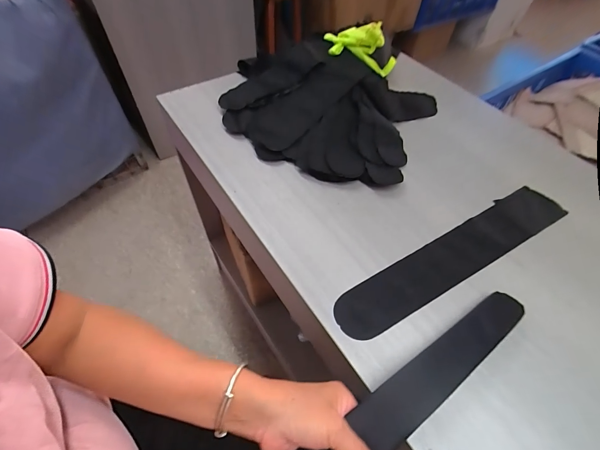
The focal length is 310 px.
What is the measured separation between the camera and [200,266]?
122.5 centimetres

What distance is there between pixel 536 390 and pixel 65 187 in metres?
1.432

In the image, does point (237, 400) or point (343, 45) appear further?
point (343, 45)

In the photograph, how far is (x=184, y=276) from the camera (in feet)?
3.957

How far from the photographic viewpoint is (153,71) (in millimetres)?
1137

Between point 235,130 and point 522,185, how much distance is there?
517mm

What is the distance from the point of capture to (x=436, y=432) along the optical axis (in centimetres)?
32.3

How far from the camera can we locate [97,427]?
0.309 meters

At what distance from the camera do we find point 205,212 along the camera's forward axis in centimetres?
86.7

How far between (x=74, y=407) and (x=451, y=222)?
529 millimetres

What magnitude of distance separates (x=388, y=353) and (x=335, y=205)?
0.743 feet

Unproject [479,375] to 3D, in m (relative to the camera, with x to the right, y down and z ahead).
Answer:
(0.200, 0.168, 0.347)

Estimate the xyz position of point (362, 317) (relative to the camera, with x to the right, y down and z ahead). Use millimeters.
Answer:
(79, 117, 393)

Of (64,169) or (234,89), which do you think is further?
(64,169)

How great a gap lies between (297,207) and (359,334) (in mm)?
210

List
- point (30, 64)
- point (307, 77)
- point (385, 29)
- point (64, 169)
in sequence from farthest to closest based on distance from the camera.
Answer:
1. point (385, 29)
2. point (64, 169)
3. point (30, 64)
4. point (307, 77)

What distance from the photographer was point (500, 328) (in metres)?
0.372

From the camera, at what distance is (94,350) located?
29.2 cm

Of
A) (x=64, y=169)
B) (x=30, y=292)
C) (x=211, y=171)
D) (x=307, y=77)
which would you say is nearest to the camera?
(x=30, y=292)

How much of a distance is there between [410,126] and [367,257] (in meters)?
0.332

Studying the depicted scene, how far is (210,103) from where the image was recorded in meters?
0.623

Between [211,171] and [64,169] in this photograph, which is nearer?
[211,171]

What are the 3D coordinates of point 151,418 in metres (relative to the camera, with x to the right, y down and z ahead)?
(-0.189, 0.246, 0.396)
